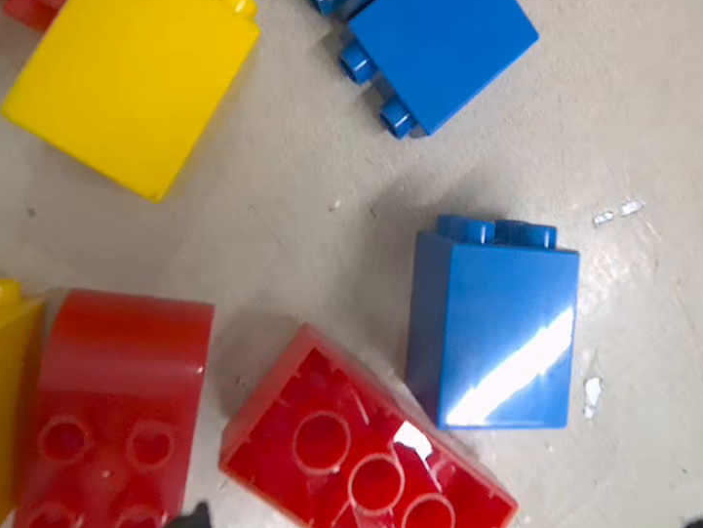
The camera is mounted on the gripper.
camera range to the surface at x=437, y=73: 15.4cm.
the surface at x=533, y=337 → the upturned long red brick seen at x=368, y=480 length: 4.9cm.
the surface at x=596, y=42–the surface at x=504, y=86 distance: 3.1cm.
